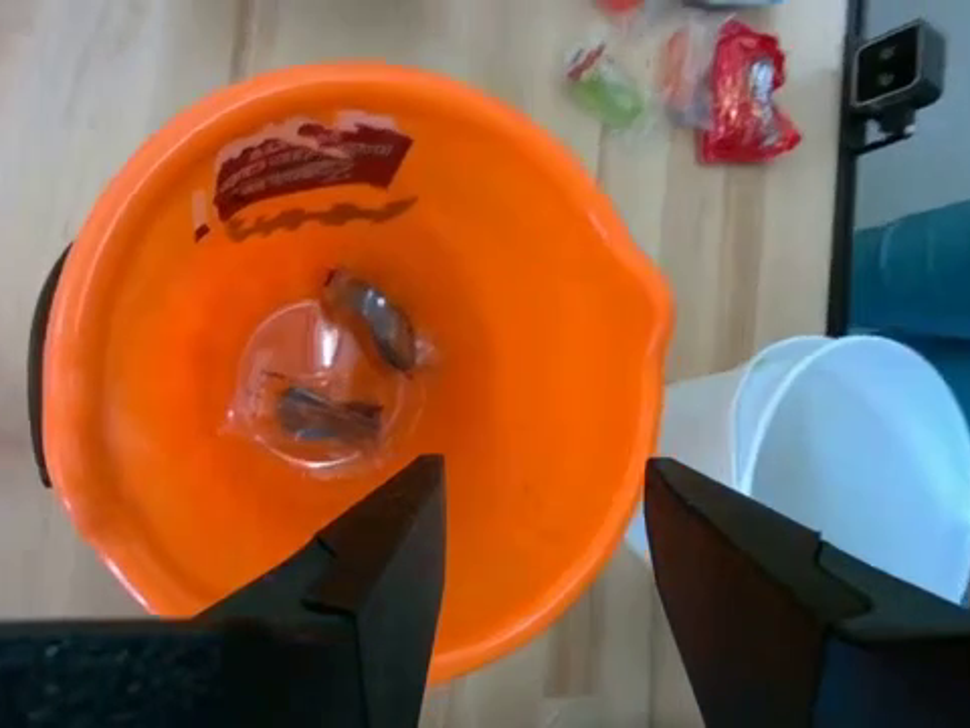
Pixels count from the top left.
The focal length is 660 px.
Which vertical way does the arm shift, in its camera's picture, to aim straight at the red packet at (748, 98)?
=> It's up.
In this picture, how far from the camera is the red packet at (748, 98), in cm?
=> That's 38.7 centimeters.
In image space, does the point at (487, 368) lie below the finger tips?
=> No.
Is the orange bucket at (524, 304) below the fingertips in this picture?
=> No.
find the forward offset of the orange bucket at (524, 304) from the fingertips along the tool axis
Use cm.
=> Still 14.7 centimeters.
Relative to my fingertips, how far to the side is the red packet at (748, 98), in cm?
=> It's 14.3 centimeters right.
